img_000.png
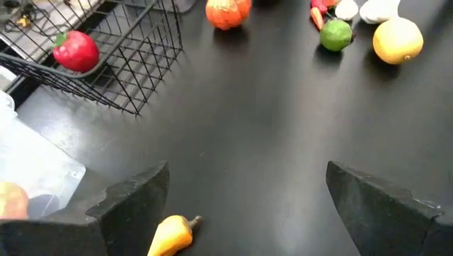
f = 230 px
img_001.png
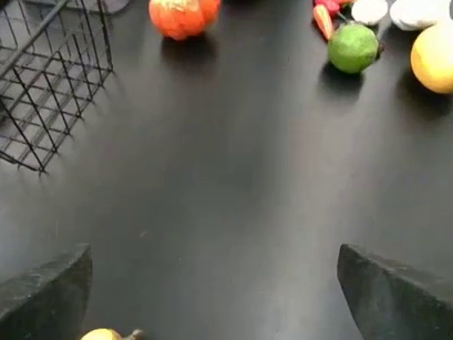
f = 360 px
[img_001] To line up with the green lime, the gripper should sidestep right.
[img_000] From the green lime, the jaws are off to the left as seen in the photo.
